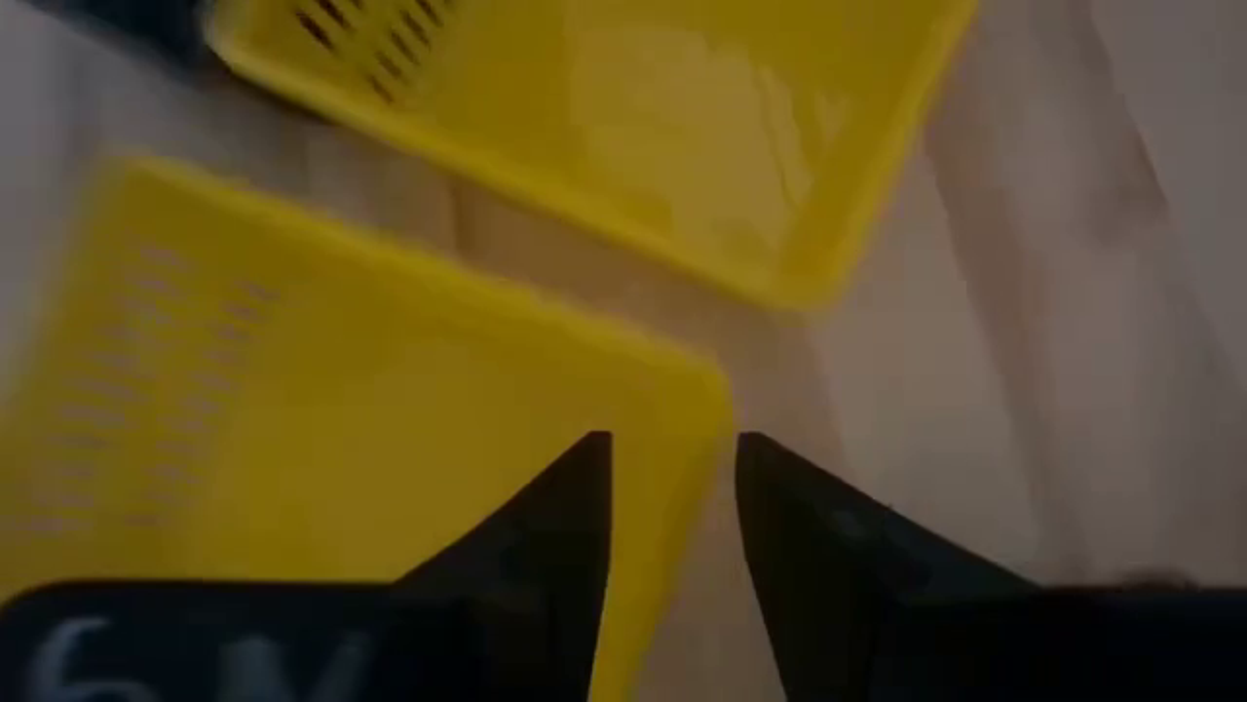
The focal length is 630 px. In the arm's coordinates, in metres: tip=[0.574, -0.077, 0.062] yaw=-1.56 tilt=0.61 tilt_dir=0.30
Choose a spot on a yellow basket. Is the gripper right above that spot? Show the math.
Yellow basket: at (698, 123)
Where the gripper would land: (712, 480)
Error right in the image ≈ 0.000 m
Error up in the image ≈ 0.100 m
Image right, in the arm's axes = (cos(yaw), sin(yaw)) = (cos(-1.56), sin(-1.56)) = (0.011, -1.000)
Image up, in the arm's axes = (-sin(yaw), cos(yaw)) = (1.000, 0.011)
Move = error right · image right + error up · image up = 0.000 · (0.011, -1.000) + 0.100 · (1.000, 0.011) = (0.100, 0.001) m
Target = tip + move = (0.574, -0.077) + (0.100, 0.001) = (0.674, -0.076) m
Length of the move = √(0.100² + 0.001²) = 0.100 m
Lined up (within 0.02 m)? 0.100 ≥ 0.02, so no
